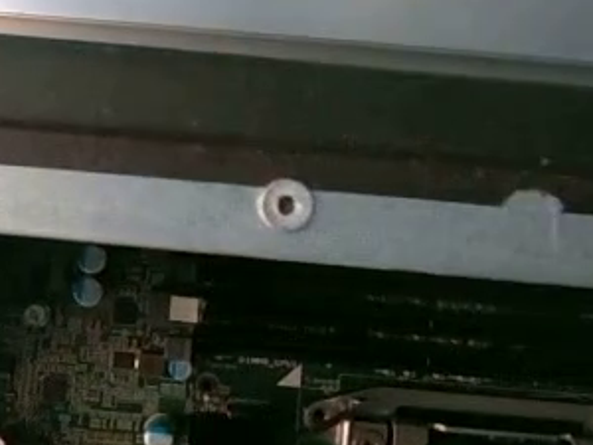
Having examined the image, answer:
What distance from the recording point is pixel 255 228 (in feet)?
0.242

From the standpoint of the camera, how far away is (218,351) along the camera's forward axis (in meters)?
0.221

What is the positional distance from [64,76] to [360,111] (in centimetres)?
2.8

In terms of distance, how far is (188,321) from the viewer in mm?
203

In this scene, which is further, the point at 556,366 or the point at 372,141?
the point at 556,366

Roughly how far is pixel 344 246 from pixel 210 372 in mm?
156

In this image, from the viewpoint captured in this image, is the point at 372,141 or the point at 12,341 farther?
the point at 12,341

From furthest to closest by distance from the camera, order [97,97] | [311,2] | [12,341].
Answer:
[311,2] → [12,341] → [97,97]

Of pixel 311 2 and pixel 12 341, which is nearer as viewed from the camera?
pixel 12 341

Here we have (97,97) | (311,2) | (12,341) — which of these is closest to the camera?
(97,97)

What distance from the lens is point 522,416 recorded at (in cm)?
23.4

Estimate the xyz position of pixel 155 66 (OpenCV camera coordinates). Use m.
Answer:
(-0.013, -0.014, 0.071)

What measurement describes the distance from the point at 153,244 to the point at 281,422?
0.164 m

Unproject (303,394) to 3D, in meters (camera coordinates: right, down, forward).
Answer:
(0.001, 0.048, 0.228)

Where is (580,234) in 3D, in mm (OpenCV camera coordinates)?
(26, 1, 78)

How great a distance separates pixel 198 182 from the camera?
7.3cm

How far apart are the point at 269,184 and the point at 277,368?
0.159 metres

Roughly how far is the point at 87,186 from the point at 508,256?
4.0 centimetres

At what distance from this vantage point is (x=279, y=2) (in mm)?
247

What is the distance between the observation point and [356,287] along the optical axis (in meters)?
0.226

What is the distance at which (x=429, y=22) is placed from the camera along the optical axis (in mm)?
254

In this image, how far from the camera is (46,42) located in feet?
0.229

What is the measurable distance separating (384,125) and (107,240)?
0.028 m
